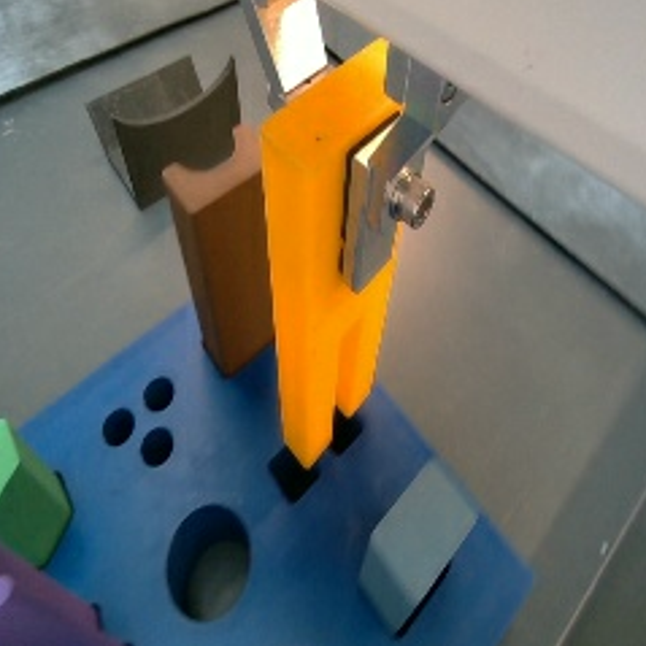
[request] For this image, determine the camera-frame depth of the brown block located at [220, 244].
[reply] The depth is 8.0 in.
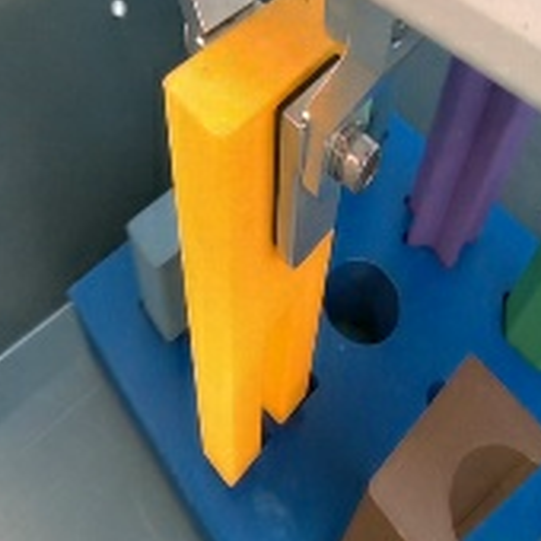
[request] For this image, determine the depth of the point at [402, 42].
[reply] The depth is 3.9 in.
